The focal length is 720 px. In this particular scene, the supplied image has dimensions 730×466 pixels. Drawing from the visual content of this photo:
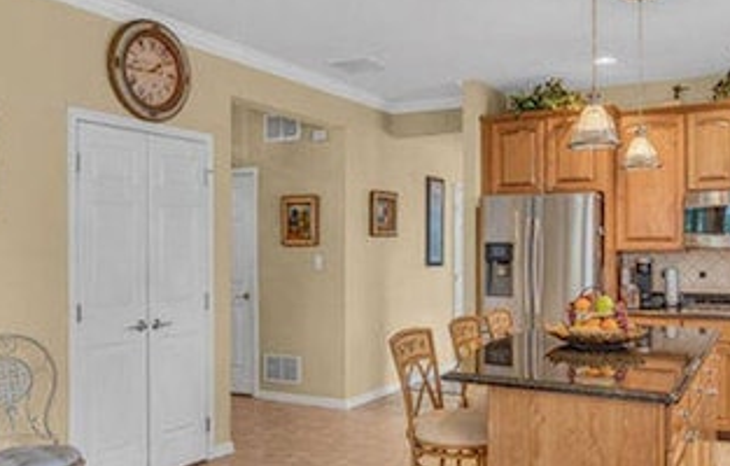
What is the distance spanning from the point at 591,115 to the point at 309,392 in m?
4.06

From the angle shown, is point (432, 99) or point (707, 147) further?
point (432, 99)

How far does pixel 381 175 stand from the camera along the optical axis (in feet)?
21.3

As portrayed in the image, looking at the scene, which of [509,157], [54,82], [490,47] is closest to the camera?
[54,82]

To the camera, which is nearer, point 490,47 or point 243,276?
point 490,47

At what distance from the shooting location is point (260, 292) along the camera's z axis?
6493 millimetres

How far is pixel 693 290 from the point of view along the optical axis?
17.9 feet

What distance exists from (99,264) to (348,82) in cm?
261

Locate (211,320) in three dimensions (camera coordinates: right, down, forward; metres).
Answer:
(-0.96, 0.55, 4.66)

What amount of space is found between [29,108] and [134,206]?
2.50ft

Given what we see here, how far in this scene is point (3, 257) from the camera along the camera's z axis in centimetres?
351

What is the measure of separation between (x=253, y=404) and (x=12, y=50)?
367cm

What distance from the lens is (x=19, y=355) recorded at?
3.55m

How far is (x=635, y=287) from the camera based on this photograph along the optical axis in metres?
5.40

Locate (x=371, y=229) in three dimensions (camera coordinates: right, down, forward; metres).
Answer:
(0.08, -0.03, 6.33)

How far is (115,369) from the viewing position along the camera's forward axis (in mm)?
4051

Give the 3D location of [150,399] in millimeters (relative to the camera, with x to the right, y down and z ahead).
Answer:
(-1218, 958, 4251)

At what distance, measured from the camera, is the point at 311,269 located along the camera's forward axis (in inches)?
244

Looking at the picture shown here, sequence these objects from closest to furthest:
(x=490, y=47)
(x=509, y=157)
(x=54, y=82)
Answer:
1. (x=54, y=82)
2. (x=490, y=47)
3. (x=509, y=157)

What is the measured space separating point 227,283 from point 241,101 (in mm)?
1224

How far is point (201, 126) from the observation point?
4.55 meters

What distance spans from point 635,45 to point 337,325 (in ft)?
10.4

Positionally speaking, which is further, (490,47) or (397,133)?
(397,133)
